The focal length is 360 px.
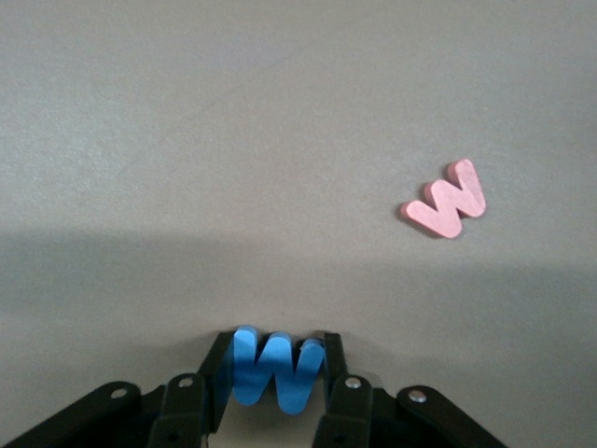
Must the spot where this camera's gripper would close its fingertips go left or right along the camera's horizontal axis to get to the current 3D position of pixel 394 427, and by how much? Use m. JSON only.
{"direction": "right", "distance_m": 0.037}

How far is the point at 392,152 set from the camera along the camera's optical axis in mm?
159

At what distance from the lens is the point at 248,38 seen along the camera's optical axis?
15.6 centimetres

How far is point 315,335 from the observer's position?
0.159 metres

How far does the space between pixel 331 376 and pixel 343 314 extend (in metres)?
0.038

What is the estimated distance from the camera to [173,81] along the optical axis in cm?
15.5

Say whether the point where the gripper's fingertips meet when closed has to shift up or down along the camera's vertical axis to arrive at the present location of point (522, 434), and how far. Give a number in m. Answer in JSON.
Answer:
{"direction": "down", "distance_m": 0.032}

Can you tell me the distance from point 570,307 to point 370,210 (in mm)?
102

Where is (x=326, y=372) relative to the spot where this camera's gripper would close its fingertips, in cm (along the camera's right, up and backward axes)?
(2.0, 0.7, 2.8)

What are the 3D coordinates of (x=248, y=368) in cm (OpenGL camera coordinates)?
(-2.2, -5.7, -14.8)

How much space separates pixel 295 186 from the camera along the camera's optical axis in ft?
0.518

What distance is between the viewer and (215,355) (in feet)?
0.453

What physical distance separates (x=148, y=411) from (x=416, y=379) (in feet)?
0.365

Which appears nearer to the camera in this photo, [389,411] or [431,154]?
[389,411]

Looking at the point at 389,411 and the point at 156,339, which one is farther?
the point at 156,339

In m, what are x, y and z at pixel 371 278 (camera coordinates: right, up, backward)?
(0.031, -0.022, -0.160)

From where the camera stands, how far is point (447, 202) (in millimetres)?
153

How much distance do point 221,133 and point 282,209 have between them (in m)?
0.042

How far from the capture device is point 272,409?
0.519 ft

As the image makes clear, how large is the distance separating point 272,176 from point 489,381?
0.134m

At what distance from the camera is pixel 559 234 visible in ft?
0.535

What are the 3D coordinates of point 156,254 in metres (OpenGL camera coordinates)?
(-0.063, -0.011, -0.156)

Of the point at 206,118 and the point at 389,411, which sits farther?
the point at 206,118

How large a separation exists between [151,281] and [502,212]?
0.158 metres

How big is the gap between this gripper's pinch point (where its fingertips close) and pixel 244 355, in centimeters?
2.3
